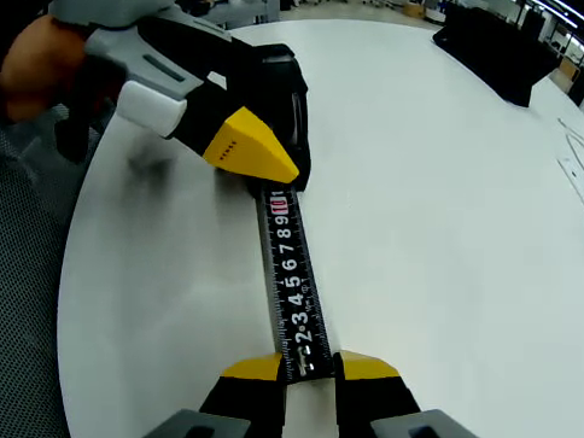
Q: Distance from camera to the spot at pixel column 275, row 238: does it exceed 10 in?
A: nope
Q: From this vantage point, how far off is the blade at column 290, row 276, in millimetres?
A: It's roughly 131 mm from the lens.
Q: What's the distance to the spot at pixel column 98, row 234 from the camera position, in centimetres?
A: Looks like 16.9 cm.
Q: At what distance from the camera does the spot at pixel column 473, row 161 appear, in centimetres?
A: Roughly 19.3 cm from the viewpoint.
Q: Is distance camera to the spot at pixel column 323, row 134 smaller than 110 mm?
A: nope
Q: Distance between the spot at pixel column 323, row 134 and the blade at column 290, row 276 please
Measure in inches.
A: Close to 5.2 in.
